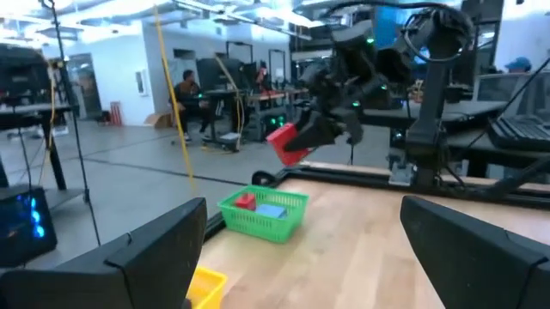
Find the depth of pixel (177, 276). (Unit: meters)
around 0.082m

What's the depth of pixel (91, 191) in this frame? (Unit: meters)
around 3.091m

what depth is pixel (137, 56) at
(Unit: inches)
around 229.8in

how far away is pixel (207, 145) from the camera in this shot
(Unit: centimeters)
around 501.6cm

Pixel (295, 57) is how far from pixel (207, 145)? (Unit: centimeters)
around 243.8cm

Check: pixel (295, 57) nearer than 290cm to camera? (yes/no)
no

